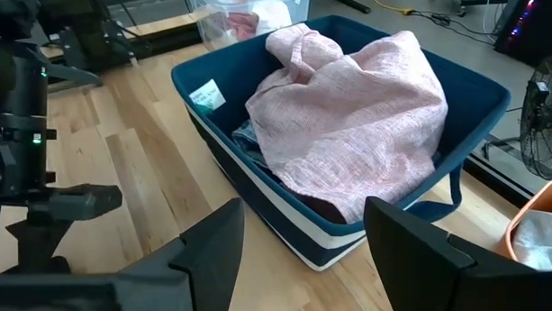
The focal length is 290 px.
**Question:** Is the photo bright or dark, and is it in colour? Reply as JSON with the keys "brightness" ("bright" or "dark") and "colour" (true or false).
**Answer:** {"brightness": "bright", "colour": true}

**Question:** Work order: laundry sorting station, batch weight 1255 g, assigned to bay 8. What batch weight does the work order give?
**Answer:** The work order gives a batch weight of 1255 g.

**Question:** Along the viewing direction, how far away is the point at 422,169? Roughly is fine. Write numbers in words.
**Answer:** eleven inches

**Question:** the point at 392,31 further than 230 inches from cam
Return a boolean.
**Answer:** false

**Question:** How much more distant than the point at 381,148 is the point at 186,50? Roughly is fine. Write numbers in words.
**Answer:** sixteen inches

**Question:** Checking: how far is the light pink cloth at pixel 348,113 from my camera right now? Roughly is fine. Write numbers in words.
**Answer:** twelve inches

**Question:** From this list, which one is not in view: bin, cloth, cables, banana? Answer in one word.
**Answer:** Banana

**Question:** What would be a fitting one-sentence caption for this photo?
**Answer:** A pale pink cloth lies in a fabric bin on a wooden surface, in front of a robot's gripper.

